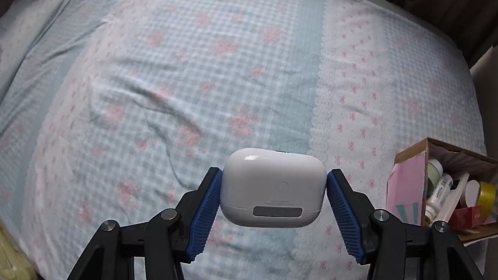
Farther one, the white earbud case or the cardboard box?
cardboard box
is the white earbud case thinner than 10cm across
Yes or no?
Yes
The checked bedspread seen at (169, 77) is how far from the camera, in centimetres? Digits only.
39.1
